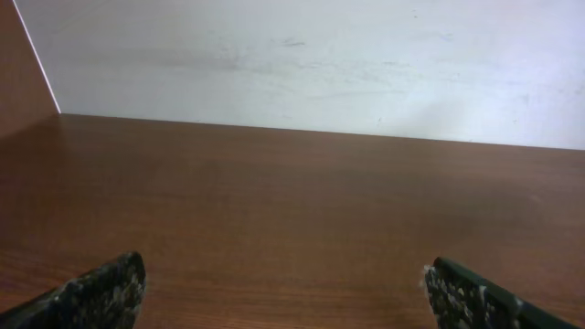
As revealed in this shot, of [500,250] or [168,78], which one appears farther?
[168,78]

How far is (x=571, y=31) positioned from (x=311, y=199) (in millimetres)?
538

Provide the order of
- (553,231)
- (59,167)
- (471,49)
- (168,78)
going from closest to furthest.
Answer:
1. (553,231)
2. (59,167)
3. (471,49)
4. (168,78)

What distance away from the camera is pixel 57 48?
586mm

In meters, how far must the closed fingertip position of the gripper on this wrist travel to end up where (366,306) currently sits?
0.22

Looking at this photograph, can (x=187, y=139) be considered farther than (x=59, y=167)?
Yes

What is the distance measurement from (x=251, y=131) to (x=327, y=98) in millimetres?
168

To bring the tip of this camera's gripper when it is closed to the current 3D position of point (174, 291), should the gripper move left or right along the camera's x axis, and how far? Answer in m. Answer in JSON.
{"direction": "left", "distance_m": 0.113}

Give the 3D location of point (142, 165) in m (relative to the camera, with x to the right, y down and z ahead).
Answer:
(-0.245, 0.001, 0.480)

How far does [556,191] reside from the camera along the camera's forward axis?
0.47m

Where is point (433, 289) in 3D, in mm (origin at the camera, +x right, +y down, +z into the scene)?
(45, 40, 94)

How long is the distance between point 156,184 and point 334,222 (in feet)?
0.86

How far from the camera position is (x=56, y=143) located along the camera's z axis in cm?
53.6

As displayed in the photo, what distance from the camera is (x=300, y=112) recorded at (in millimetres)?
615

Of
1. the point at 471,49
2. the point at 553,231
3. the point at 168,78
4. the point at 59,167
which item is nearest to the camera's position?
the point at 553,231

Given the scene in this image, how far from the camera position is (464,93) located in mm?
570

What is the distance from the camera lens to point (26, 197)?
39.4 cm

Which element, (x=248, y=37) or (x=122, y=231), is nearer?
(x=122, y=231)

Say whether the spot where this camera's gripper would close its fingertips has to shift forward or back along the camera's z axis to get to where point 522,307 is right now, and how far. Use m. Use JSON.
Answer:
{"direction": "back", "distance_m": 0.032}

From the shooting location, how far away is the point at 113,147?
529mm

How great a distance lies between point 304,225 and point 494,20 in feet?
1.59

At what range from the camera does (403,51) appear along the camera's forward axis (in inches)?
21.35

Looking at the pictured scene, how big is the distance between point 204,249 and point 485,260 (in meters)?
0.32

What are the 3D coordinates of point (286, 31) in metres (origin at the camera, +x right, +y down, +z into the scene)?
(-0.012, -0.244, 0.541)

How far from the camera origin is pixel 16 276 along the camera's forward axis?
287 millimetres

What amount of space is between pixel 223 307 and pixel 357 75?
18.34 inches

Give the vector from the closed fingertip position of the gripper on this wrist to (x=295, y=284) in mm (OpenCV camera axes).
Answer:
(3, 85, 199)
